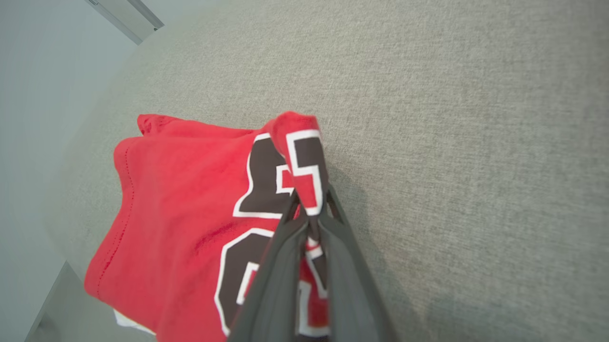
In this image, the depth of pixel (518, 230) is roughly 0.10 m.
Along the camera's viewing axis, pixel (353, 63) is 0.18 m out.
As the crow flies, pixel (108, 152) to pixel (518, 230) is 0.42 m.
